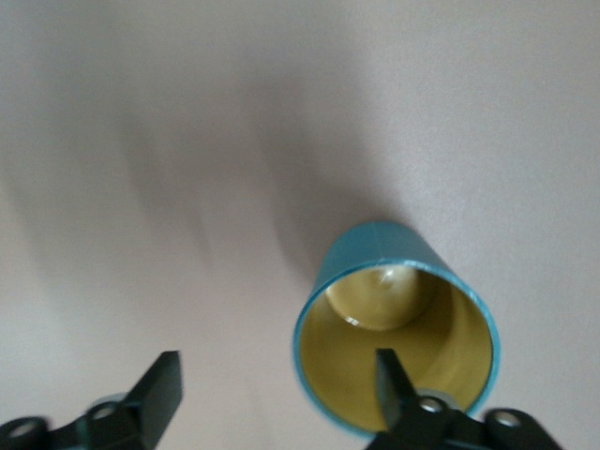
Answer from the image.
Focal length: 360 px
| the cup at x=384, y=292 left-right relation to gripper | Right |
| the cup at x=384, y=292 depth along approach from fingertips | 0.06 metres |
